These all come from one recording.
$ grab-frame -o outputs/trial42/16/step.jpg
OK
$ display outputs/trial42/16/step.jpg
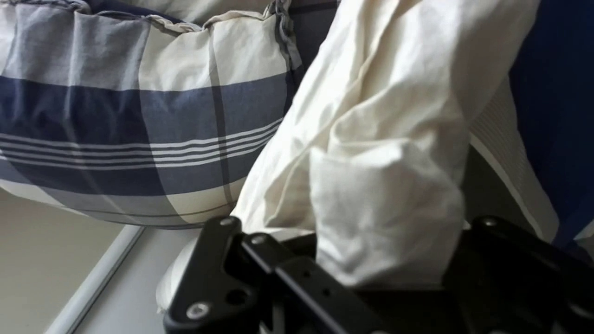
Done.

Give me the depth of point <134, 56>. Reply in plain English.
Maybe 329 millimetres.
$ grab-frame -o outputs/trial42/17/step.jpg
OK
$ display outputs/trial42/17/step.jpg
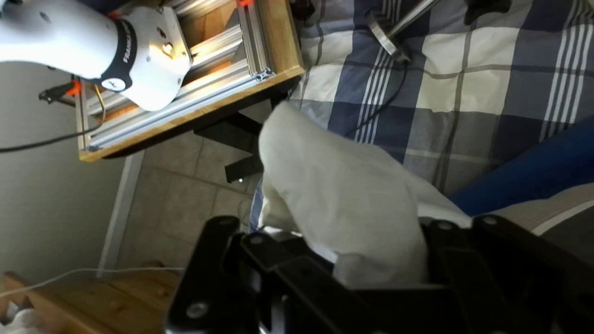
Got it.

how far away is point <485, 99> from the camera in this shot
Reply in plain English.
Estimated at 542 millimetres.
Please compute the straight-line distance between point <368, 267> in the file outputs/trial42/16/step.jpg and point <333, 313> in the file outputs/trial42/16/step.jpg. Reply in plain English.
Roughly 23 millimetres in a straight line.
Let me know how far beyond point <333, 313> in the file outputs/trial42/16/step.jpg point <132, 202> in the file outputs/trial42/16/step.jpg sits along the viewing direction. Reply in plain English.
Roughly 317 millimetres.
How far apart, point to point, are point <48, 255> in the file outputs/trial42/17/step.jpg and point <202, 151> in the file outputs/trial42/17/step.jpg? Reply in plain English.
796 millimetres or so.
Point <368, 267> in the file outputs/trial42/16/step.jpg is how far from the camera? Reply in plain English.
Looks like 97 millimetres.
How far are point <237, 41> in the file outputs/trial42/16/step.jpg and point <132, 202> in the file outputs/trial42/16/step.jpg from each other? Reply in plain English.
Roughly 218 millimetres in a straight line.
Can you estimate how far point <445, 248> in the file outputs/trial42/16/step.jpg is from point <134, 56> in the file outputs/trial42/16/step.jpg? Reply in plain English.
Close to 333 millimetres.
